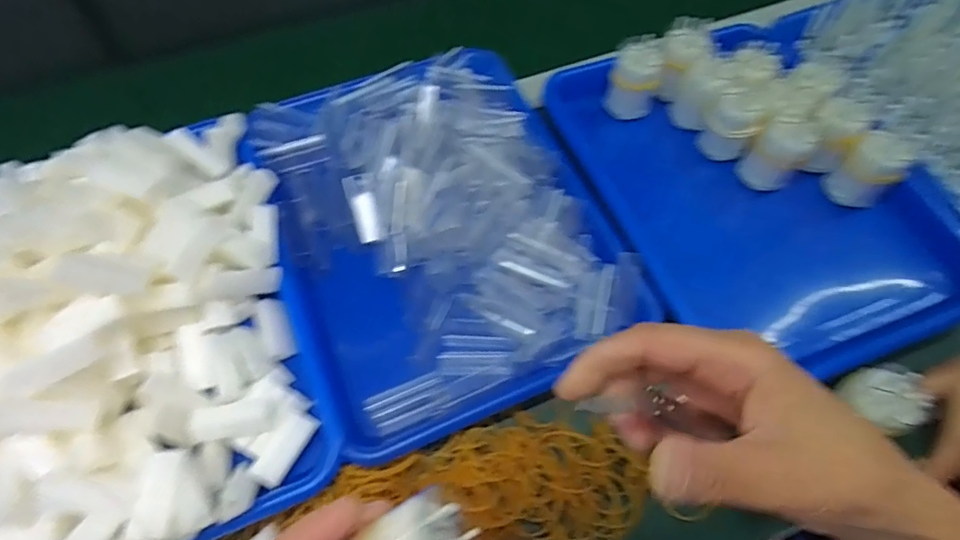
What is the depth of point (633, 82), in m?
0.463
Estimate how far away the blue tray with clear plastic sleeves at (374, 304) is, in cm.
42.0
